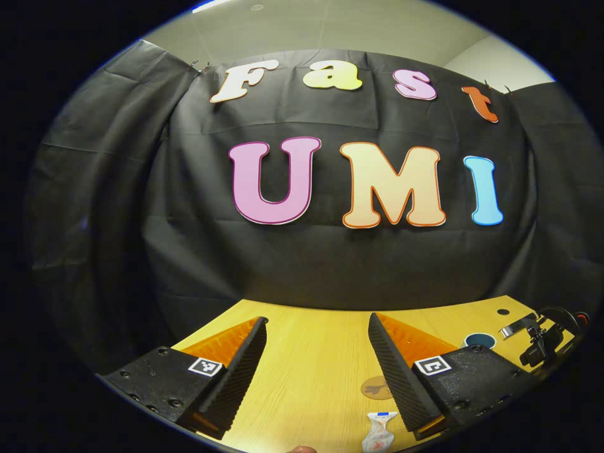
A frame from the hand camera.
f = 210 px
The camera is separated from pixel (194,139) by six hundred forty millimetres.
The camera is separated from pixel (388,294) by six hundred one millimetres.
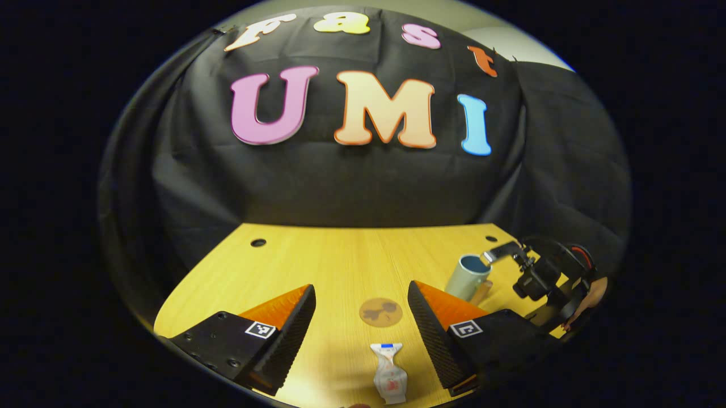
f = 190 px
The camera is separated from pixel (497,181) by six hundred forty millimetres.
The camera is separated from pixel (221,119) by four hundred eighteen millimetres.
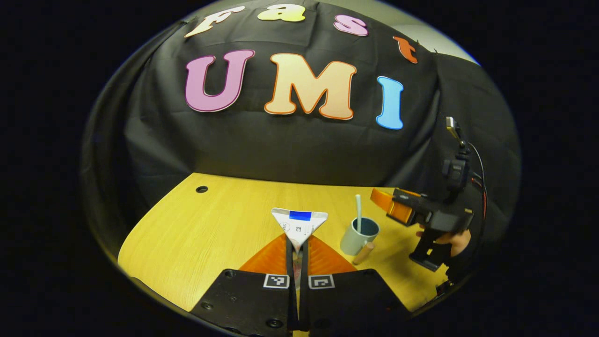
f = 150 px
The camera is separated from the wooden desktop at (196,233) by three hundred twenty-three millimetres.
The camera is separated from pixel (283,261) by eighty-seven millimetres.
